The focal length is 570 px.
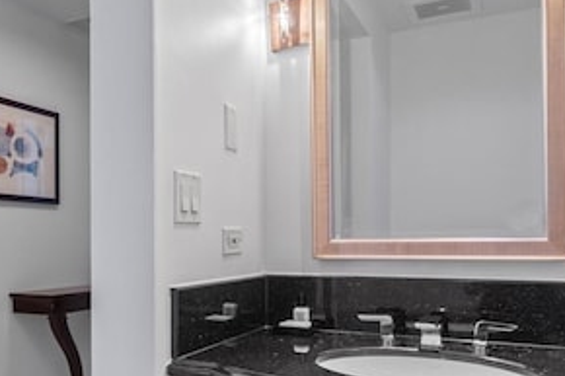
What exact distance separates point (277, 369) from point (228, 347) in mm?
247

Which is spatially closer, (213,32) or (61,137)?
(213,32)

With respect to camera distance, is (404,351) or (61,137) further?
(61,137)

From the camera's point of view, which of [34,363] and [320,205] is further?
[34,363]

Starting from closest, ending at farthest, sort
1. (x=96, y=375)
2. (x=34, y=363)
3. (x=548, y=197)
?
(x=96, y=375), (x=548, y=197), (x=34, y=363)

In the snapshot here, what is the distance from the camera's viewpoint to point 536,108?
1.57 metres

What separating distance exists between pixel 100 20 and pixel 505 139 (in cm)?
107

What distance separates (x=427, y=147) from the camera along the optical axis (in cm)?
167

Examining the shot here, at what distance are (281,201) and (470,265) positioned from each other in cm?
56

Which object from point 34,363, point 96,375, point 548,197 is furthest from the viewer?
point 34,363

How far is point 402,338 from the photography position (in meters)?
1.56

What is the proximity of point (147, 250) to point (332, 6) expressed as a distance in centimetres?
97

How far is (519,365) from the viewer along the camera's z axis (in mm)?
1296

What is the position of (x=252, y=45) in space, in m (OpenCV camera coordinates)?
(-0.10, -0.43, 1.77)

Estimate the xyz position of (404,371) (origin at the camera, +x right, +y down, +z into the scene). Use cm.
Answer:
(28, 44, 140)

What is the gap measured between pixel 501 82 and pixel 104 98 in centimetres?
102

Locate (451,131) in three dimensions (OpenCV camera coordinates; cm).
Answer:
(44, -15, 165)

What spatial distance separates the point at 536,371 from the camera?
1.25m

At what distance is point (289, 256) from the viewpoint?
1.75 m

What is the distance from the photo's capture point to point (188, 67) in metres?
1.39

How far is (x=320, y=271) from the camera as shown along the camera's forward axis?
1709 mm

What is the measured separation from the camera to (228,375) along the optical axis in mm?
1148

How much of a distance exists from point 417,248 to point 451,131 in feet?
1.08
